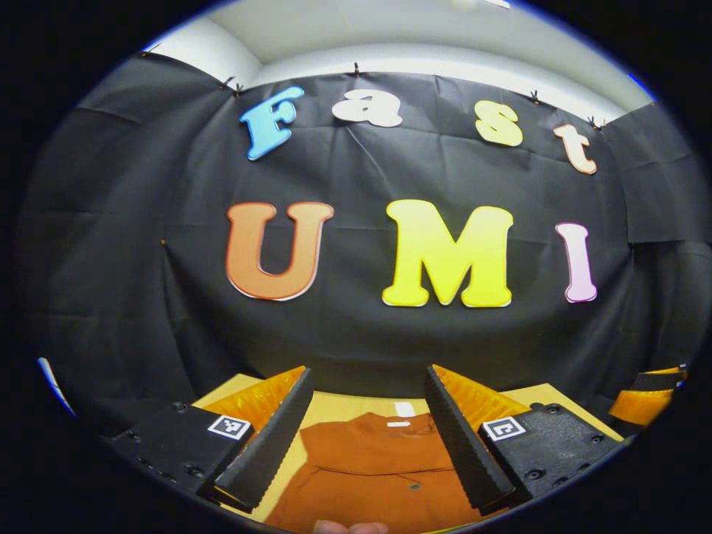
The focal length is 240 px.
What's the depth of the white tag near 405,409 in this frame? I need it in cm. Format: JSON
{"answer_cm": 56.1}
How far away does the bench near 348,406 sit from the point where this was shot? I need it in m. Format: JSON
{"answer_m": 0.587}
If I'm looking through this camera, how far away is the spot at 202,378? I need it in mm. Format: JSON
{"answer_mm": 659}
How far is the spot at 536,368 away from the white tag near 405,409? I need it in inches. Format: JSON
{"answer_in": 17.1}
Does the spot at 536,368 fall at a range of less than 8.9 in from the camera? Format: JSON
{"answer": false}
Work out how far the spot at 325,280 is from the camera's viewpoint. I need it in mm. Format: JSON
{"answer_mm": 605}
